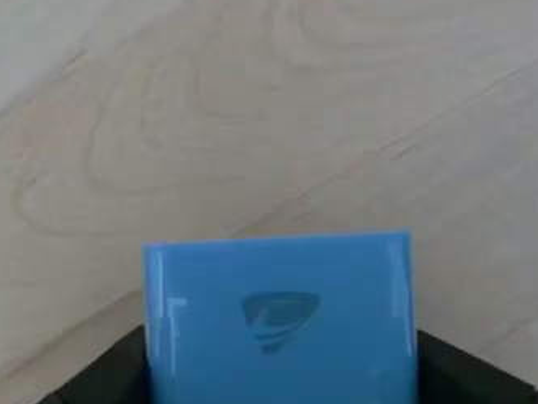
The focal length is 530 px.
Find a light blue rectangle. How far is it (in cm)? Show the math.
Location: (282, 329)
Opposite edges: (153, 398), (416, 385)
Size in the image = √((416 - 153)² + (398 - 385)²) = 263 px
Real size ≈ 4.1 cm
Depth = focal length × real size / size in the image = 530 × 4.1 / 263 = 8.3 cm
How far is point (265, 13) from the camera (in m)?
0.105
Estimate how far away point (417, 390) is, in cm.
8.4
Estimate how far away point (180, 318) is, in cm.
8.2
